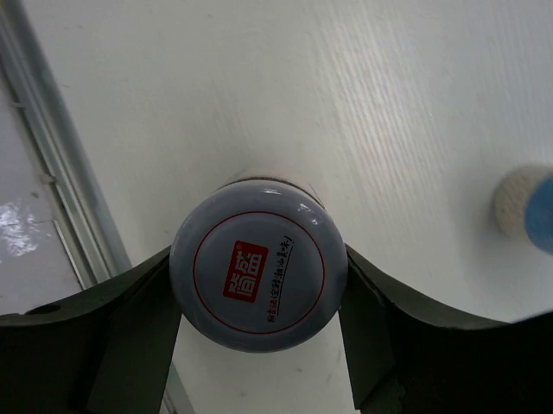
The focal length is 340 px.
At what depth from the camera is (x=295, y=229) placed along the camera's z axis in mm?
106

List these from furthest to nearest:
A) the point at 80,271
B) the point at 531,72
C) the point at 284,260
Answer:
the point at 80,271 → the point at 531,72 → the point at 284,260

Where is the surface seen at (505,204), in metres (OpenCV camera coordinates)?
(0.160, -0.005, 0.233)

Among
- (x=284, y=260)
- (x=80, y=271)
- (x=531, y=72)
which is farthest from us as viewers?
(x=80, y=271)

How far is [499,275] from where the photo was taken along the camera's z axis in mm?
259

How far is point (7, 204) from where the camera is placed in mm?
281

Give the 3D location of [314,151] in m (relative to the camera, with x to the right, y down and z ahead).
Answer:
(0.028, -0.046, 0.256)

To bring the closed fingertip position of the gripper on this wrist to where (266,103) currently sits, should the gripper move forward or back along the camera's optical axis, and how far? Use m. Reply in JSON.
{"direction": "forward", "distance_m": 0.104}

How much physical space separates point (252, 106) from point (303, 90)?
4.0 centimetres

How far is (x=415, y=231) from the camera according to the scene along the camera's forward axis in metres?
0.26

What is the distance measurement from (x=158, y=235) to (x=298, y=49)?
0.18m

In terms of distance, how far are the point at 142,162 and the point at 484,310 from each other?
0.30 meters

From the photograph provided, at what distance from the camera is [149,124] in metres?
0.26

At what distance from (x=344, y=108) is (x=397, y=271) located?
132 mm

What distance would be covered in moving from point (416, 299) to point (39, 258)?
313 mm

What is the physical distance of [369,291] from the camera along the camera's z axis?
0.307 ft

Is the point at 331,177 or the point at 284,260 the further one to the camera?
the point at 331,177

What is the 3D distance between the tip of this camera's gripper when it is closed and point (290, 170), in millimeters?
122

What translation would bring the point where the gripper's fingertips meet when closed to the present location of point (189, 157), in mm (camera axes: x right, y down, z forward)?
(-62, -60, 116)

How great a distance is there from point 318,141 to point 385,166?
54 mm

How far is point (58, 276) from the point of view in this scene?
28.8 centimetres

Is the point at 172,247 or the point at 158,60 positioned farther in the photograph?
the point at 158,60

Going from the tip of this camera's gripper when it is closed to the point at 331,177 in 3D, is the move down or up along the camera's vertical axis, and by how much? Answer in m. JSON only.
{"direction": "up", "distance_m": 0.043}

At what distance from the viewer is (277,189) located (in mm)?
107

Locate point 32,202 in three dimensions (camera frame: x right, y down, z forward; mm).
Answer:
(-203, -8, 278)

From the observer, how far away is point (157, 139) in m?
0.27

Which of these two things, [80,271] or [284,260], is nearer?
[284,260]
